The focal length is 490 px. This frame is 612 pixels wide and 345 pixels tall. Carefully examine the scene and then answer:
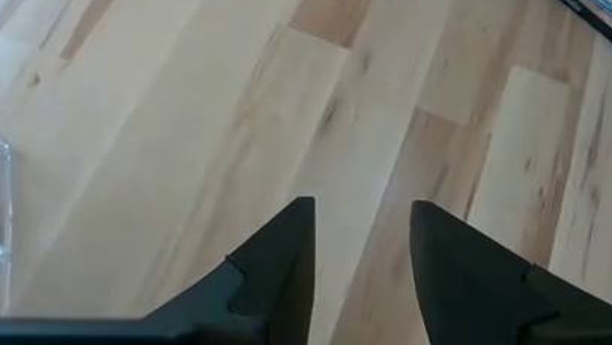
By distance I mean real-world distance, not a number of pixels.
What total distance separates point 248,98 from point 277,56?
0.030 meters

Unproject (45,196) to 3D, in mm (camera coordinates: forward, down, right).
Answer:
(236, 11, -123)

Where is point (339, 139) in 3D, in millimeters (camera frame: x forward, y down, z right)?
(251, -17, 17)

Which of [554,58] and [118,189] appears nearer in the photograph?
[118,189]

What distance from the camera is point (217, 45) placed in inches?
10.41

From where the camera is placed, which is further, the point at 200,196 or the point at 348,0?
the point at 348,0

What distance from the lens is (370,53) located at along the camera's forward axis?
10.51 inches

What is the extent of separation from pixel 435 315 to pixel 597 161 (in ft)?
0.692

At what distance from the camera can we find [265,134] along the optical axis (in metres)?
0.250

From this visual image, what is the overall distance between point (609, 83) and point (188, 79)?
23.6 centimetres

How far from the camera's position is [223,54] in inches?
10.35

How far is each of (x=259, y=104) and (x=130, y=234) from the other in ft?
0.291

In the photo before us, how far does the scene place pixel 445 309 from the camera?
86 mm

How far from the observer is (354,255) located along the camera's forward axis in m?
0.233

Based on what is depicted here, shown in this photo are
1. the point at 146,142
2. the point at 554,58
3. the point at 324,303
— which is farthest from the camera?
the point at 554,58

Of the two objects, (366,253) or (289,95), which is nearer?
(366,253)

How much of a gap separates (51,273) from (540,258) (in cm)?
22.9

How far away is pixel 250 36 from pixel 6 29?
0.130 m

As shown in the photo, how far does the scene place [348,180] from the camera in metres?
0.244

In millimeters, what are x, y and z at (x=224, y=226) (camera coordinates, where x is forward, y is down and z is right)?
(235, 25, -38)

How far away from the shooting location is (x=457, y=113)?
258 mm

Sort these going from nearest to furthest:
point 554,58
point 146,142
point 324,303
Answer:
point 324,303 < point 146,142 < point 554,58

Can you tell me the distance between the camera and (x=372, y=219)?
23.9 cm
